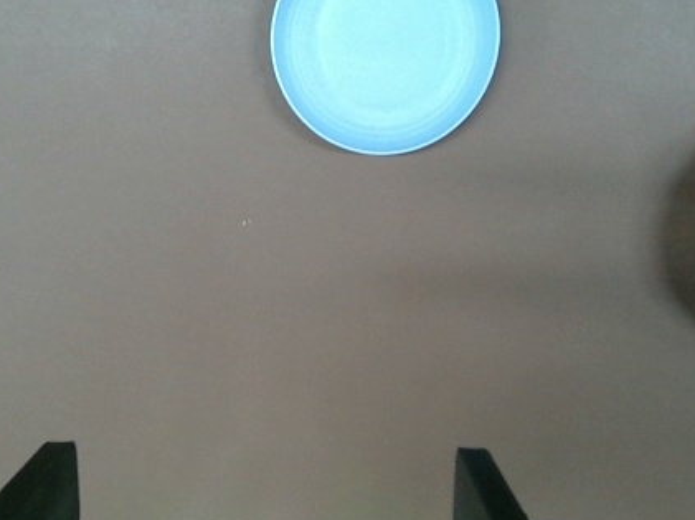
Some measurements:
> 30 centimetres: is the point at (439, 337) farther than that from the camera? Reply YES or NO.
YES
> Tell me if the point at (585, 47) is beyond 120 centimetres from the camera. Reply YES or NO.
NO
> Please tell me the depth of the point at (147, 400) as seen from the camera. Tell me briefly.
About 67.8 centimetres from the camera.
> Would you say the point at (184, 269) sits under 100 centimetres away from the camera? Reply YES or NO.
YES
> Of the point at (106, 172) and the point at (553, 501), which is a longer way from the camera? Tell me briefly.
The point at (553, 501), I'd say.
